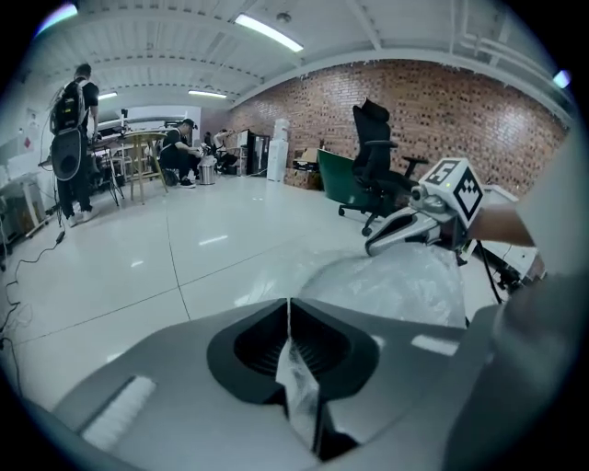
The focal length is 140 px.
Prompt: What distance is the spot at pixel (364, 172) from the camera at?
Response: approximately 3 ft

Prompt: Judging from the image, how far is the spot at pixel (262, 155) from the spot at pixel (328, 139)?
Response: approximately 5 ft

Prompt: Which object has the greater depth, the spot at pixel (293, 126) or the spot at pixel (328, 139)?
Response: the spot at pixel (293, 126)

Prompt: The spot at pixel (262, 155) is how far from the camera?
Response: approximately 10 ft

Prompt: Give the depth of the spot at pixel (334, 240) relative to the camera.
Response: approximately 3 ft

